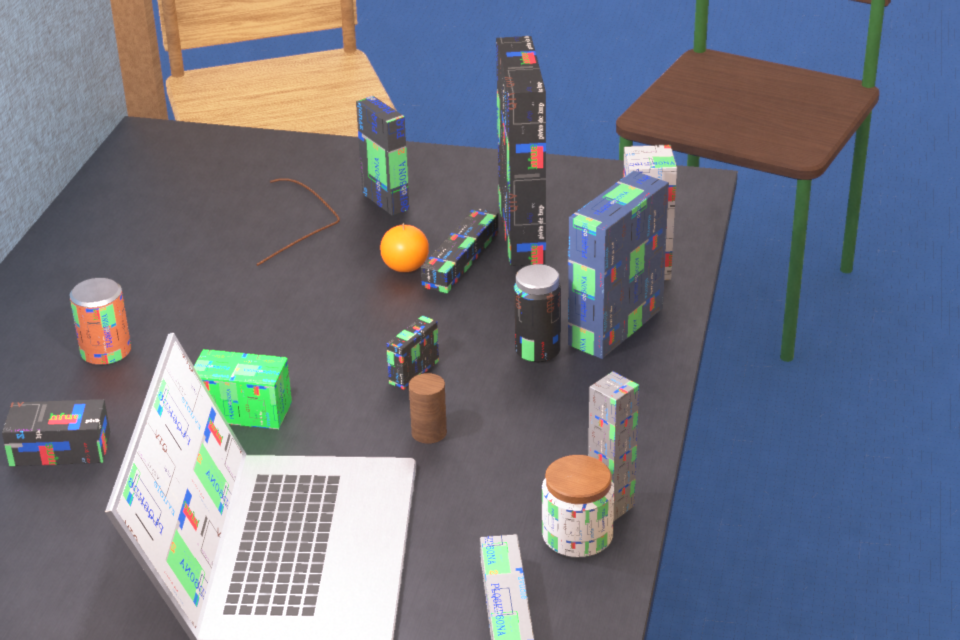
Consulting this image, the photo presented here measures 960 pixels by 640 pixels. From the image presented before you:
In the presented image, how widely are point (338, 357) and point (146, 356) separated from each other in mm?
285

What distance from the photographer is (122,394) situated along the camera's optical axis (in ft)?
7.980

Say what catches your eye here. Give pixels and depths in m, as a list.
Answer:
- box (617, 263): 2.417 m
- cylinder (428, 408): 2.290 m

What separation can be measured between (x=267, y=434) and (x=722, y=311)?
158.2 cm

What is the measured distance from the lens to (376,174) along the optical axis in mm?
2823

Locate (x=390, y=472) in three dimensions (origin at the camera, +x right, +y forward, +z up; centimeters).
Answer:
(-11.9, 225.6, -20.2)

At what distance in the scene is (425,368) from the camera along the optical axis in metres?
2.458

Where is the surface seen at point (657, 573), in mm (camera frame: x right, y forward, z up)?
(221, 2113, -315)

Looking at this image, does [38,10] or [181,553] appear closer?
[181,553]

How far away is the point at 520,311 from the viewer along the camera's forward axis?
2.433 meters

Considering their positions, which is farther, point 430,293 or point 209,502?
point 430,293

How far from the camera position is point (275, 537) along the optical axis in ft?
7.062

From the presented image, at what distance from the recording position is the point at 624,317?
98.08 inches

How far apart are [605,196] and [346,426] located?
493 mm

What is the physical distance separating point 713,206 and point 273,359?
2.819 ft

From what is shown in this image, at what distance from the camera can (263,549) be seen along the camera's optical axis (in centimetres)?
213.4

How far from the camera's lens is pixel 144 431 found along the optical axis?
2030 millimetres

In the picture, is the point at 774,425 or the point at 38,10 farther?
the point at 774,425
